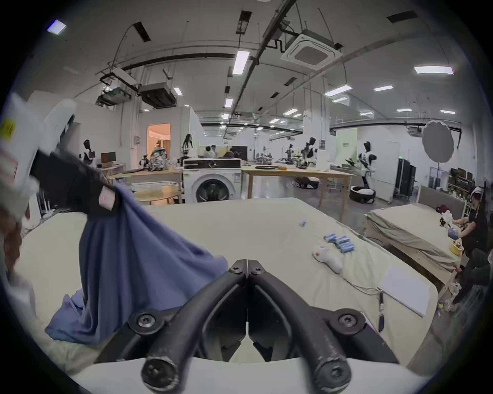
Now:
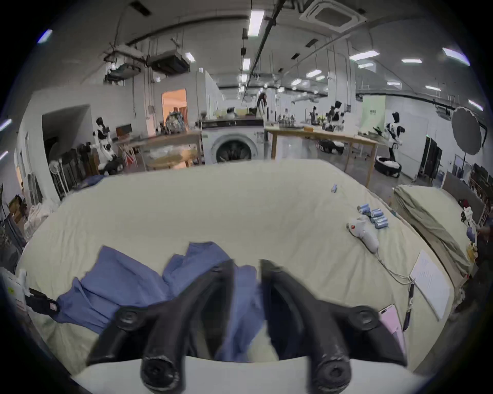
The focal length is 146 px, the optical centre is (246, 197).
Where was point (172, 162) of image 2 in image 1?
[154, 198]
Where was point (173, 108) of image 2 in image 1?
[157, 141]
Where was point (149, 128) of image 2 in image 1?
[132, 160]
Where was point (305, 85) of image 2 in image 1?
[283, 122]
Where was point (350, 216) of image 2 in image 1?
[316, 245]
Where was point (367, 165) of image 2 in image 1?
[341, 196]
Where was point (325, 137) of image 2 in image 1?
[299, 174]
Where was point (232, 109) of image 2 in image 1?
[213, 147]
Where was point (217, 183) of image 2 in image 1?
[197, 220]
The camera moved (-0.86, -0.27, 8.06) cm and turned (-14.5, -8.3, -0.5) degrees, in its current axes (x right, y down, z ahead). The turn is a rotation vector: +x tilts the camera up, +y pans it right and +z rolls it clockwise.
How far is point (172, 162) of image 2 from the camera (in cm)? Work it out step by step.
In image 1: (154, 198)
Lens distortion: too large to triangulate
Depth: about 148.1 cm
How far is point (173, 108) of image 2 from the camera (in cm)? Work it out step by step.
In image 1: (157, 141)
Lens distortion: too large to triangulate
Depth: about 503.9 cm
